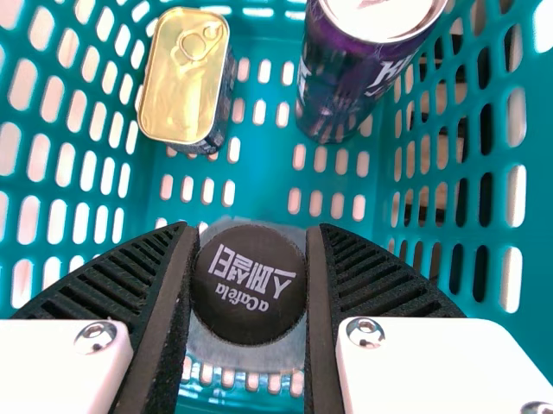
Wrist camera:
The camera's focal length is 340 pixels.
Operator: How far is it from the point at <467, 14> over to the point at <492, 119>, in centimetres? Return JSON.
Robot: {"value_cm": 6.8}
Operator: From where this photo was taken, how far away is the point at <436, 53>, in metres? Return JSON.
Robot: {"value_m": 0.210}
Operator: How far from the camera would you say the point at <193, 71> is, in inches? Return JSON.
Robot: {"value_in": 9.7}
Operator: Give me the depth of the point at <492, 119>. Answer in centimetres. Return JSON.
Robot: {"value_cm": 15.5}
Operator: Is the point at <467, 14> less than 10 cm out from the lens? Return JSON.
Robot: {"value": false}
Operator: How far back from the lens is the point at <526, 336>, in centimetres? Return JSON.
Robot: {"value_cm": 12.2}
